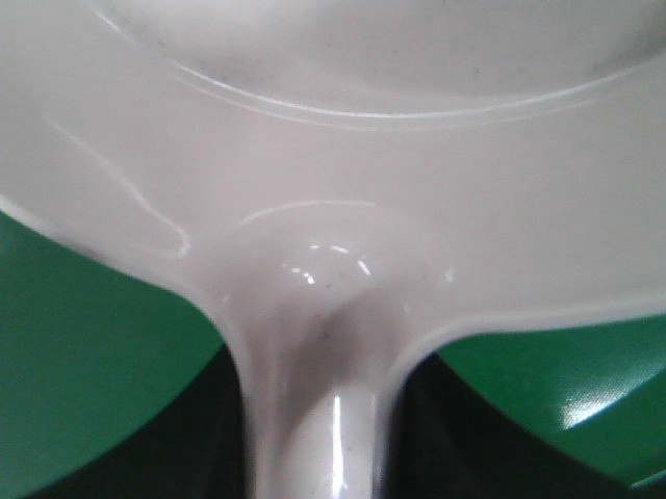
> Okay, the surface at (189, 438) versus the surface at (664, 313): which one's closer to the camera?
the surface at (189, 438)
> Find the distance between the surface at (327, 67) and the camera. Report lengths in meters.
0.117 m
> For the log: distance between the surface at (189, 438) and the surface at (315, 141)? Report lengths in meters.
0.070 m
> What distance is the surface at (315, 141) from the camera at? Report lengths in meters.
0.119 m
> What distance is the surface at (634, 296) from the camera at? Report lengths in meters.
0.118 m
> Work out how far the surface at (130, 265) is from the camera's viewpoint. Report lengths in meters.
0.115 m
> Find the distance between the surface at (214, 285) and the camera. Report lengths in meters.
0.100 m
